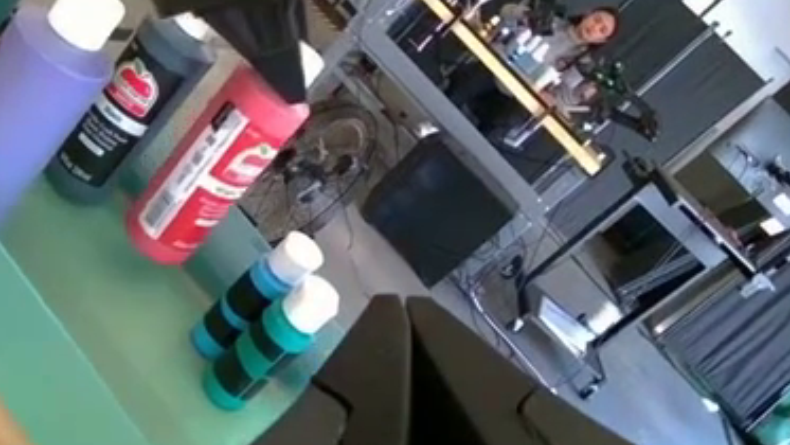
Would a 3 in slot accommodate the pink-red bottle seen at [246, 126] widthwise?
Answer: Yes
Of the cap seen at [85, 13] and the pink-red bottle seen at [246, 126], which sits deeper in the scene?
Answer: pink-red bottle
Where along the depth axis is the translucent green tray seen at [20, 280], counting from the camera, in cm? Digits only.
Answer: 30
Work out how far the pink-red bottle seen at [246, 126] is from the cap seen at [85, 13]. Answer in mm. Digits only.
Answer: 107
